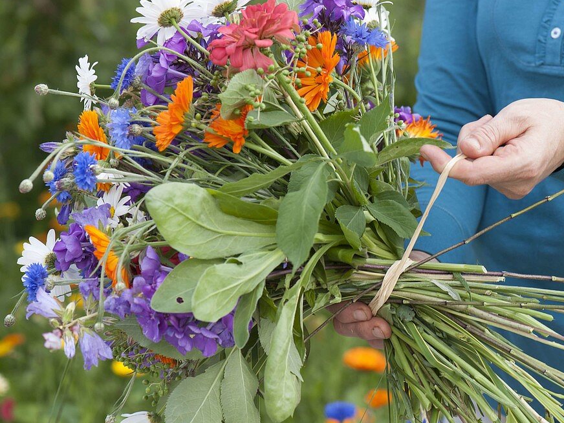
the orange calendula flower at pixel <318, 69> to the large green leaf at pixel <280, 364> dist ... 23.8 cm
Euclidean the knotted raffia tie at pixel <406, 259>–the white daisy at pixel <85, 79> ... 30.4 cm
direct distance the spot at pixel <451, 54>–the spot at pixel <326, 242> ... 37.6 cm
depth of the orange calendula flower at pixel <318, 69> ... 85.8 cm
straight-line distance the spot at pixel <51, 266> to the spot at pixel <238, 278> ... 17.2 cm
